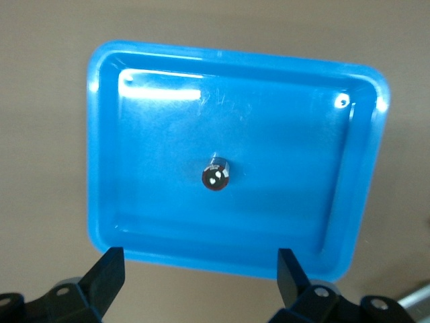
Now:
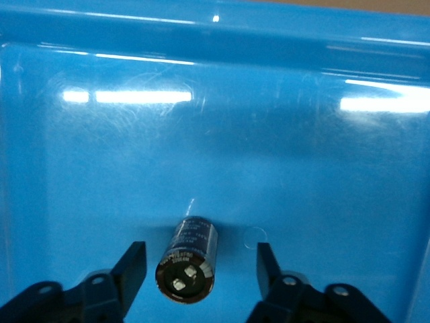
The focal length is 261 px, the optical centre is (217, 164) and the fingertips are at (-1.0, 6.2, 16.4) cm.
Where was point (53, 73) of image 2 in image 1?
[147, 81]
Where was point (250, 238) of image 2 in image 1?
[246, 169]
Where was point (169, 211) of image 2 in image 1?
[204, 154]
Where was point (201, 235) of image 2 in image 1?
[222, 162]
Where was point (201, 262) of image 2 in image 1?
[223, 169]
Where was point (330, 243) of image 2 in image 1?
[287, 166]
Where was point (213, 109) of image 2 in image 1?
[228, 101]
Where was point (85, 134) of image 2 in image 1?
[162, 113]
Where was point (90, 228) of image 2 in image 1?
[161, 163]
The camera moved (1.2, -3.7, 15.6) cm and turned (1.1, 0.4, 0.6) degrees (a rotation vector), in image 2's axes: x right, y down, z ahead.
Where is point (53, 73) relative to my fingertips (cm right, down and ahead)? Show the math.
Same point in image 1: (147, 81)
Lens distortion: small
With the camera's turn undone = (147, 81) rotated by (-1.1, -0.4, -0.6) degrees = (145, 87)
Parallax in x = 145 - 53 = 92 px
Pixels from centre = 145 - 217 = -72 px
Depth = (focal length * move right - pixels from centre * move ahead) / parallax = (261 * 1.2 - (-72) * 15.6) / 92 = (313.2 - (-1123.2)) / 92 = 1436.4 / 92 = 15.6 cm
Right of the camera = (x - centre x) * depth / focal length = (53 - 217) * 15.6 / 261 = -9.8 cm
Down from the camera = (y - centre y) * depth / focal length = (73 - 164) * 15.6 / 261 = -5.4 cm
From the fingertips = (right, down, depth) - fingertips = (-9.8, -5.4, 15.6) - (-1.0, 6.2, 16.4) = (-8.8, -11.6, -0.8) cm
Would the fingertips close on that exact spot? no
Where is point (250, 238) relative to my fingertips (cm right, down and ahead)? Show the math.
Same point in image 1: (246, 169)
Lens distortion: small
With the camera's turn undone = (246, 169) rotated by (-1.1, -0.4, -0.6) degrees = (244, 174)
Parallax in y = 174 - 238 = -64 px
Pixels from centre = 174 - 164 = 10 px
Depth = (focal length * move down - pixels from centre * move ahead) / parallax = (261 * (-3.7) - 10 * 15.6) / (-64) = (-965.7 - 156) / (-64) = -1121.7 / (-64) = 17.5 cm
Right of the camera = (x - centre x) * depth / focal length = (250 - 217) * 17.5 / 261 = 2.2 cm
Down from the camera = (y - centre y) * depth / focal length = (238 - 164) * 17.5 / 261 = 5.0 cm
From the fingertips = (right, down, depth) - fingertips = (2.2, 5.0, 17.5) - (-1.0, 6.2, 16.4) = (3.2, -1.2, 1.1) cm
Would the fingertips close on that exact spot? maybe
